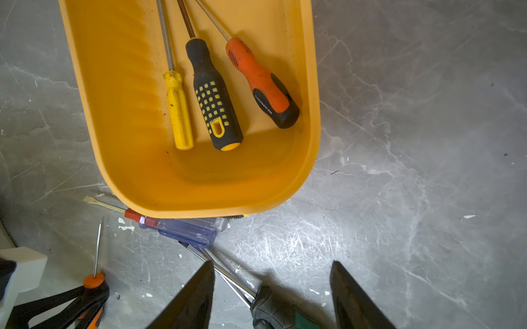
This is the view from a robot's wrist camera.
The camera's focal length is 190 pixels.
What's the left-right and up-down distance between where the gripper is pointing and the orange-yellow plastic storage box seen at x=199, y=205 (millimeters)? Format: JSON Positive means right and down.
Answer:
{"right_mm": -51, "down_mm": 0}
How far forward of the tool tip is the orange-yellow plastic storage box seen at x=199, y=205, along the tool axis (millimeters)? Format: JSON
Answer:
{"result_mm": 49}
